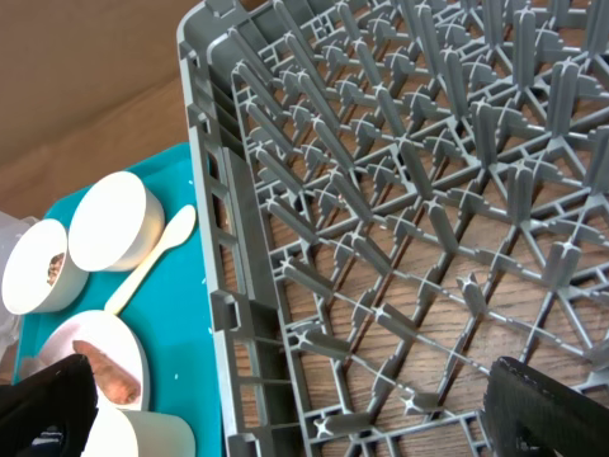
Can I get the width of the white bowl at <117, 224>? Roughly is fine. 0.12 m
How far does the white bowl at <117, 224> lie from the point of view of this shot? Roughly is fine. 0.46 m
